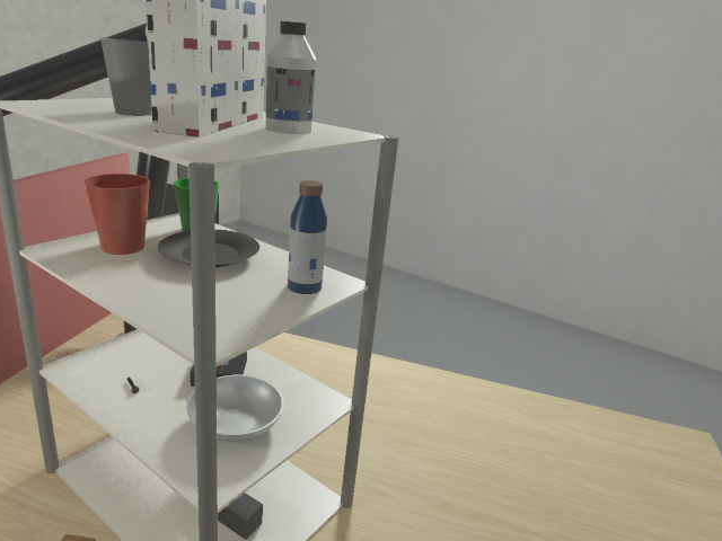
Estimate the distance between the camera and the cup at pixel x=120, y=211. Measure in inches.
About 29.1 in

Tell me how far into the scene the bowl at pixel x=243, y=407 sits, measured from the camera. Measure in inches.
About 31.4 in

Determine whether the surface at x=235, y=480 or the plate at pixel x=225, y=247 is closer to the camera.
The surface at x=235, y=480

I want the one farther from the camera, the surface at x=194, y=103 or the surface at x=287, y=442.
The surface at x=287, y=442

